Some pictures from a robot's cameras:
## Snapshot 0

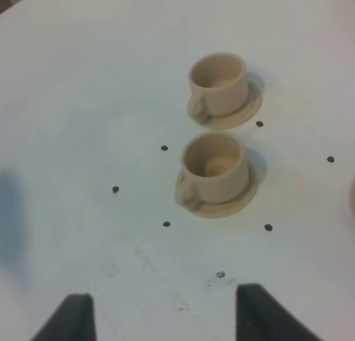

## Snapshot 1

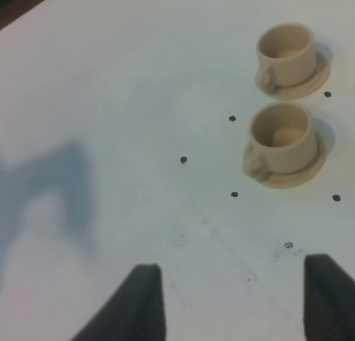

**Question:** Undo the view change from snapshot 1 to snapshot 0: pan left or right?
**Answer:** Left

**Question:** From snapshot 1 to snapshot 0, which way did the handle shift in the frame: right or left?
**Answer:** Left

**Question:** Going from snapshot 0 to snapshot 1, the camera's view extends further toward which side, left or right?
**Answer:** Left

